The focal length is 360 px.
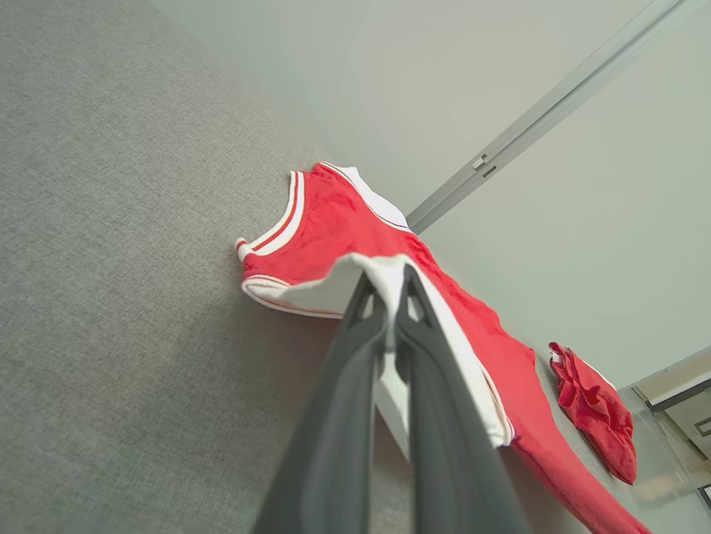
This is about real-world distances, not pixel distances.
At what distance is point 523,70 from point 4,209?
0.782 meters

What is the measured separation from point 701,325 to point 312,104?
125.3 cm

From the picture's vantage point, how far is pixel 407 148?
76.6 cm

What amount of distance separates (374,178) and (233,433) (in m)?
0.689

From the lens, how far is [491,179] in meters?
0.802

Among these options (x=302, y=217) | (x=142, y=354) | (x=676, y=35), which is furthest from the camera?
(x=676, y=35)

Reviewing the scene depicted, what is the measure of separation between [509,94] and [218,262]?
696 millimetres

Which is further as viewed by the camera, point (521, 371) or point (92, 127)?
point (521, 371)

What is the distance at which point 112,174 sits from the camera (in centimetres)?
21.3

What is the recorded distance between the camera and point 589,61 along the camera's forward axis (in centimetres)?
65.0

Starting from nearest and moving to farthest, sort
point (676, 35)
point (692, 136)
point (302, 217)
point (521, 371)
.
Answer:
point (302, 217)
point (521, 371)
point (676, 35)
point (692, 136)

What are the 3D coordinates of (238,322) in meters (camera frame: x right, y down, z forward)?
(-0.067, 0.032, 0.217)

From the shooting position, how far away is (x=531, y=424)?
1.240ft

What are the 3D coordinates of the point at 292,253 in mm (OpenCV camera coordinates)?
(-46, -11, 274)

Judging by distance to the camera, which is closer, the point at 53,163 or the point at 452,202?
the point at 53,163

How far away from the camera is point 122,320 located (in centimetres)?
17.6

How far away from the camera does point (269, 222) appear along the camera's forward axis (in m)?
0.284

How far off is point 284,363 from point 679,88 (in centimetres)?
94.0

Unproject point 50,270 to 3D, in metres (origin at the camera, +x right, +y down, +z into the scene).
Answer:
(-0.137, 0.001, 0.166)

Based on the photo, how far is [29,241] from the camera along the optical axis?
16.6cm

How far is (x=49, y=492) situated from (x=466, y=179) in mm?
811

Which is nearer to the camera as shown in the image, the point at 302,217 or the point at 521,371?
the point at 302,217

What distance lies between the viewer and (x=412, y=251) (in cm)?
43.5
